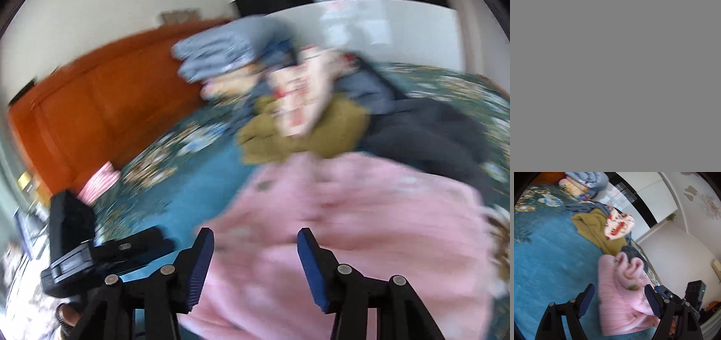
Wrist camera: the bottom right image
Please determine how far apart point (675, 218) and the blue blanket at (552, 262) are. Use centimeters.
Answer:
Approximately 323.5 cm.
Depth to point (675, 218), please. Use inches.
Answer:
Approximately 77.6 in.
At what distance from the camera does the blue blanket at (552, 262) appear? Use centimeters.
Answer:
Approximately 14.0 cm.
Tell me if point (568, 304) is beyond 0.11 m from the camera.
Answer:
Nope.
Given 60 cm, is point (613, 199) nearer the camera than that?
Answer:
Nope.
